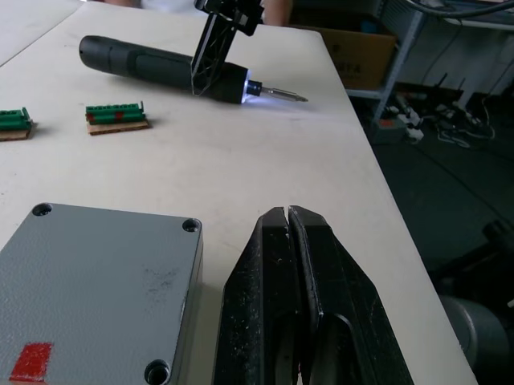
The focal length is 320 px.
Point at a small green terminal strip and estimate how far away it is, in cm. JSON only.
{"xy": [118, 112], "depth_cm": 27.8}
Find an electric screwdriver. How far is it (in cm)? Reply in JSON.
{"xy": [108, 55], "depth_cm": 31.2}
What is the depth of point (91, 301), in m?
0.113
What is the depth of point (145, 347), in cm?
10.5
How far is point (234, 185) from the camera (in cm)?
24.8
